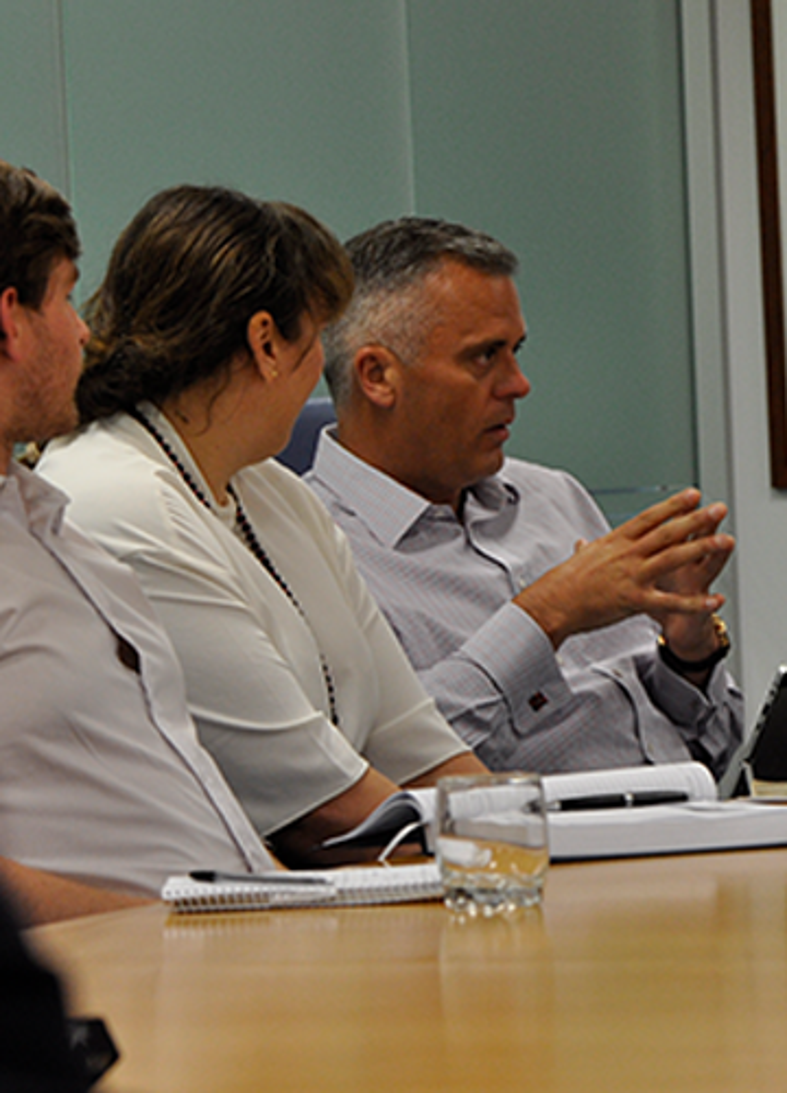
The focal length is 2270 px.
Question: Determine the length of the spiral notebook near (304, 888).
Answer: 0.6 ft.

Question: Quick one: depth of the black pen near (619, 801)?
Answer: 5.4 ft.

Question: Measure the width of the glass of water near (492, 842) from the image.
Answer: 0.3 ft.

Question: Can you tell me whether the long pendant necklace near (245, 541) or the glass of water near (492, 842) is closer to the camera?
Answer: The glass of water.

